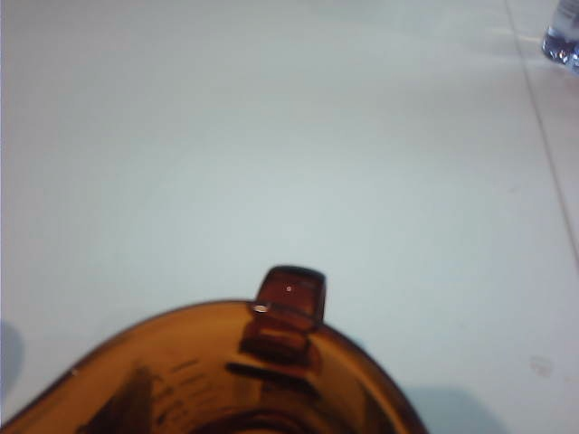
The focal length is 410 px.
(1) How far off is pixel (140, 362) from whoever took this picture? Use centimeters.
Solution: 6.6
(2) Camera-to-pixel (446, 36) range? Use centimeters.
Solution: 29.9
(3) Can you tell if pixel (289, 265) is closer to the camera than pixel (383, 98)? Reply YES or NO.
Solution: YES.
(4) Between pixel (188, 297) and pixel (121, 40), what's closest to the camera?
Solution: pixel (188, 297)
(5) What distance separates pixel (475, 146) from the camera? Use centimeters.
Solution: 23.4
